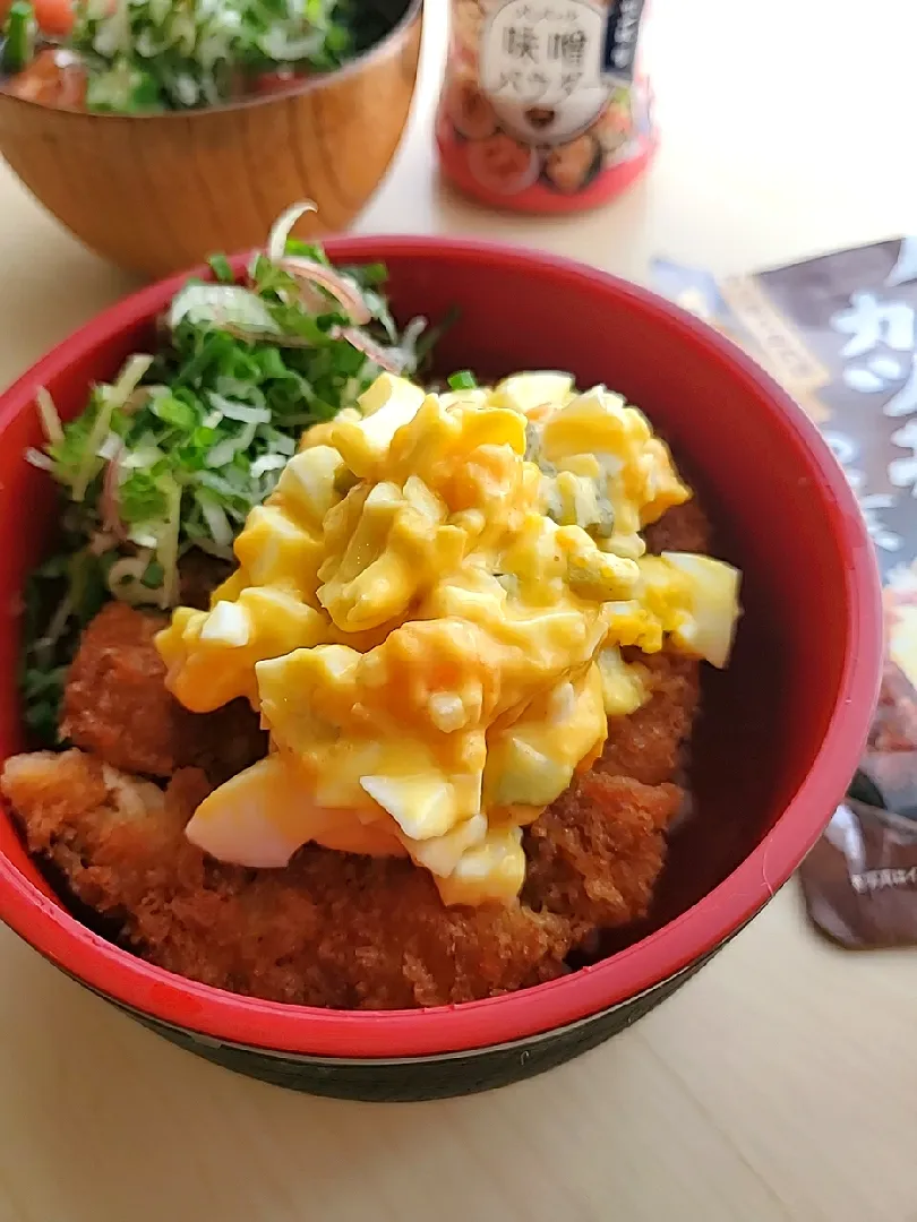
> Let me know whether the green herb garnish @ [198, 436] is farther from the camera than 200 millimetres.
Yep.
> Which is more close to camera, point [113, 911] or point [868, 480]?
Point [113, 911].
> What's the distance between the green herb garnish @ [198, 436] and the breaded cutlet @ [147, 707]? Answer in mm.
Around 45 millimetres.
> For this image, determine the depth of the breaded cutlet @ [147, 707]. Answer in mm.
Around 256 millimetres.
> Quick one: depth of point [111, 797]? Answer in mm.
Around 252 millimetres.
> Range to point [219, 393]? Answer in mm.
Around 281 millimetres.
